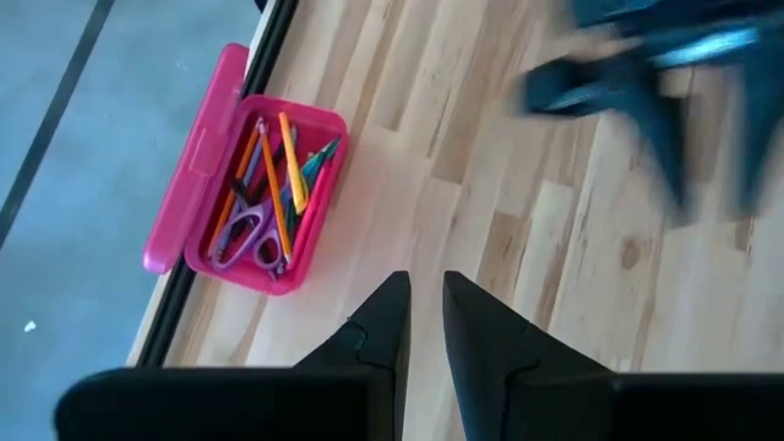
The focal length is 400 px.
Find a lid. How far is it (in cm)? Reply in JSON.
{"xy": [205, 145], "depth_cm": 33.0}
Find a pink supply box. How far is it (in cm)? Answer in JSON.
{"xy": [200, 188], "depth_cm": 33.9}
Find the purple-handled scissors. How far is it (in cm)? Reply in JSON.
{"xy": [262, 240], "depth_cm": 45.8}
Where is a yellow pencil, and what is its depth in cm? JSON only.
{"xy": [295, 173], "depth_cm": 45.7}
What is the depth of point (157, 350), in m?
0.455
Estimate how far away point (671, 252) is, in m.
0.427
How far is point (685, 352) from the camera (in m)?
0.408
